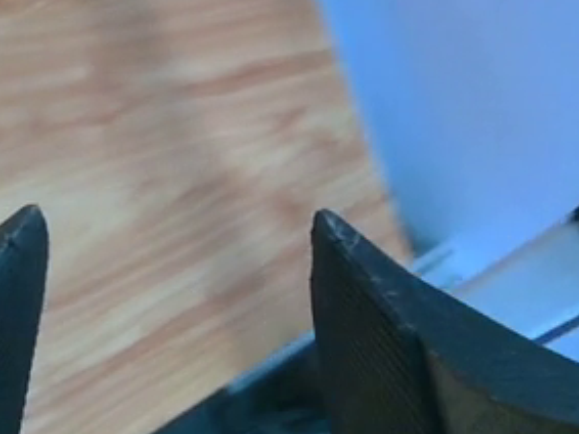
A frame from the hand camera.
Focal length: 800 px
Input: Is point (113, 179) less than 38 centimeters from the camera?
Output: No
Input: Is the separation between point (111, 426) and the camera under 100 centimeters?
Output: Yes
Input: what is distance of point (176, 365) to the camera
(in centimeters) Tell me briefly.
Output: It's roughly 67.7 centimeters from the lens.
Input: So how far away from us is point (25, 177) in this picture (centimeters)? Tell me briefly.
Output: It's 59.6 centimeters away.
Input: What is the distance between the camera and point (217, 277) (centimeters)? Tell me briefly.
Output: 72.5 centimeters from the camera.
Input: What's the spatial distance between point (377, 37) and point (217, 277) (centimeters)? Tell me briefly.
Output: Somewhere around 38.4 centimeters.
